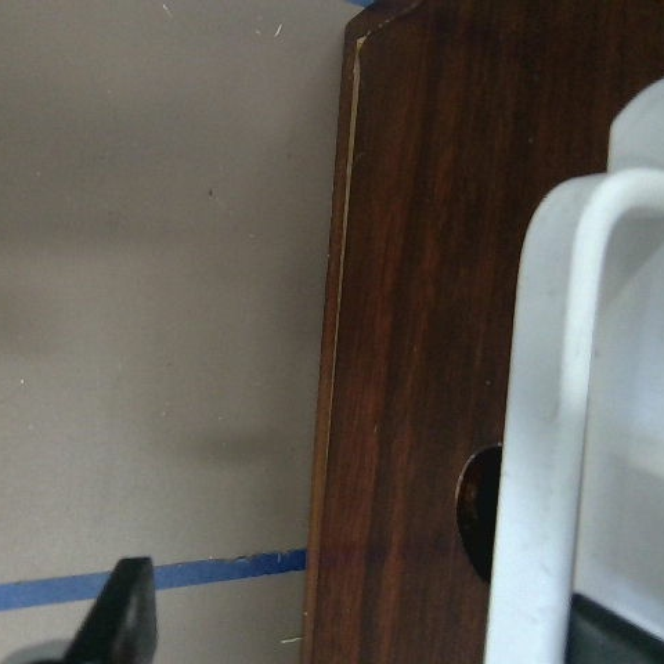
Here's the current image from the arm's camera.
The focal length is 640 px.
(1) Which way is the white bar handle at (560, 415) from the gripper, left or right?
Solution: Right for the white bar handle at (560, 415).
